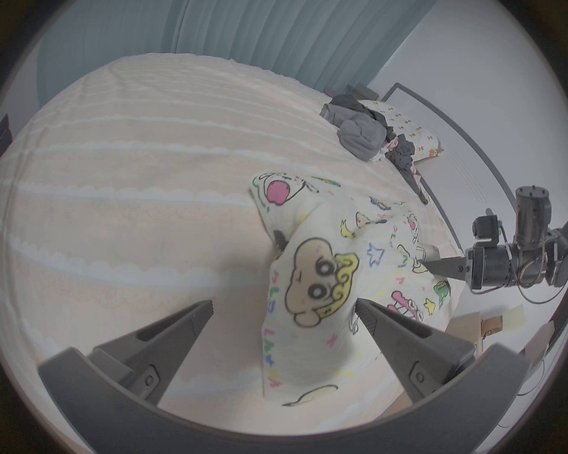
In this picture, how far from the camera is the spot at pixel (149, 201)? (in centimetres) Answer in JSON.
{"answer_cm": 11.3}

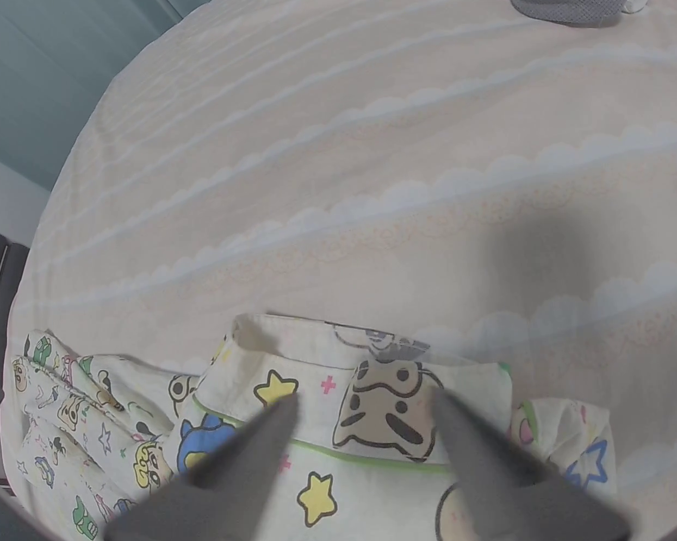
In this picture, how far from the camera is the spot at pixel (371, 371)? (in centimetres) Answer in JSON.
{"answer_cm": 11.3}

